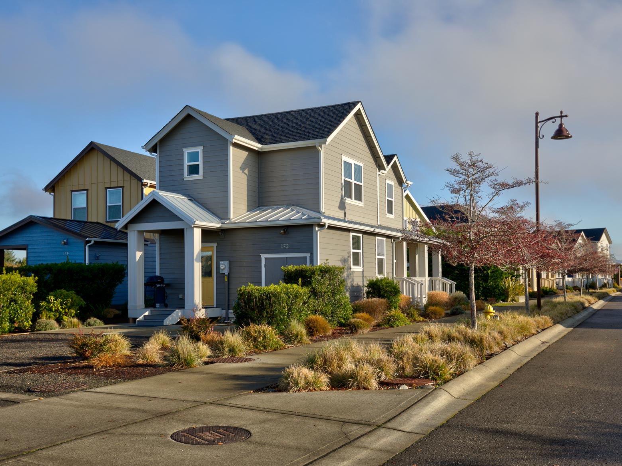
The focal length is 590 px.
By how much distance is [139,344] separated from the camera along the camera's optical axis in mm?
13791

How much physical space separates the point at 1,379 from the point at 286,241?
11.2 metres

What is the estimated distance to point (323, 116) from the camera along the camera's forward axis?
22715 mm

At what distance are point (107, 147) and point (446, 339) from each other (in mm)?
22534

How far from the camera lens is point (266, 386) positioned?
338 inches

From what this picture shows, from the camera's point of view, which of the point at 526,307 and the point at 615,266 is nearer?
the point at 526,307

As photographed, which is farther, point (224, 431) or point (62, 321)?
point (62, 321)

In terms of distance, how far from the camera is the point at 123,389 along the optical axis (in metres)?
8.44

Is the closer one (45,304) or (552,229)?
(45,304)

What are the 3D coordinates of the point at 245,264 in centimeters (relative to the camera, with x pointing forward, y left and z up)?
(2007, 223, -107)

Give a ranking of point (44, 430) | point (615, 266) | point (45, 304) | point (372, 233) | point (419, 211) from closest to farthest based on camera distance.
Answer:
1. point (44, 430)
2. point (45, 304)
3. point (372, 233)
4. point (419, 211)
5. point (615, 266)

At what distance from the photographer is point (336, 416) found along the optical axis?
6865 millimetres

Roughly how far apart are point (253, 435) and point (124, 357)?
209 inches

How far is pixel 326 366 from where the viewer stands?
9154mm

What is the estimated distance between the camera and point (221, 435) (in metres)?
6.14

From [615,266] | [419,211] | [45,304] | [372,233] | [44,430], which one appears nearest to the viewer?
[44,430]

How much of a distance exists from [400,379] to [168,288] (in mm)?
13695

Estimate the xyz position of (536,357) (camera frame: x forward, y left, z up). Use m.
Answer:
(12.32, -4.71, -2.60)

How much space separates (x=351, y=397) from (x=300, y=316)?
300 inches

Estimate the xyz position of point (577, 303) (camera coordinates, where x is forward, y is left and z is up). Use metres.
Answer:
(27.73, -12.53, -3.31)

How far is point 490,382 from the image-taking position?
9401mm

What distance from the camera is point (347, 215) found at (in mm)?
22518

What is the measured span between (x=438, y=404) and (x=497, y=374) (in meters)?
3.01
